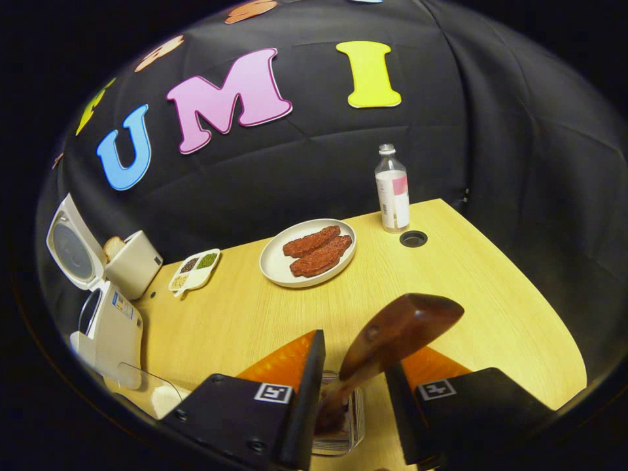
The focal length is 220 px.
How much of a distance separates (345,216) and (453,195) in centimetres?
43.8

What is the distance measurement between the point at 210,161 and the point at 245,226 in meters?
0.270

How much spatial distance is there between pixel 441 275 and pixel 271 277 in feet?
0.998

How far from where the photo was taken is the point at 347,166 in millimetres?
586

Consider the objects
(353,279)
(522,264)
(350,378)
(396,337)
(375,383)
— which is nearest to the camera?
(396,337)

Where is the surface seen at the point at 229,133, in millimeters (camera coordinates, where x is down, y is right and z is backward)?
(-329, -257, -504)

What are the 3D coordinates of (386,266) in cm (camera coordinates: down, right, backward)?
(6.2, 12.5, -34.6)

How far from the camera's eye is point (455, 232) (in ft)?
1.164

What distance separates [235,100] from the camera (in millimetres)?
443

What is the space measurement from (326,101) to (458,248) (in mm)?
534

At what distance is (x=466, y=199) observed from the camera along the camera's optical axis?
670 mm

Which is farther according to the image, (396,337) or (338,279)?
(338,279)

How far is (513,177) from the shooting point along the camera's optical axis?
416 mm

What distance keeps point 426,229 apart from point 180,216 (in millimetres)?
757

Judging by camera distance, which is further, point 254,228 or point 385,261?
point 254,228

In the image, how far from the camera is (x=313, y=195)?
632 mm

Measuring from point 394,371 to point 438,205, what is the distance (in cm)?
51.1

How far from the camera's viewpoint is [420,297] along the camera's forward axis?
66mm

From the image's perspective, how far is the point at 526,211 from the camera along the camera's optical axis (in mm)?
408

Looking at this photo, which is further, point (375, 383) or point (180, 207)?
point (180, 207)

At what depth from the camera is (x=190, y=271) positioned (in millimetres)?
497

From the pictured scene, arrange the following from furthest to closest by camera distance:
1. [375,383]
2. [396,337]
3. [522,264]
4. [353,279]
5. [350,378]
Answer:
[522,264] → [353,279] → [375,383] → [350,378] → [396,337]

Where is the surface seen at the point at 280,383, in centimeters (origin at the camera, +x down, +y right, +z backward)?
(7.6, -1.9, -7.2)
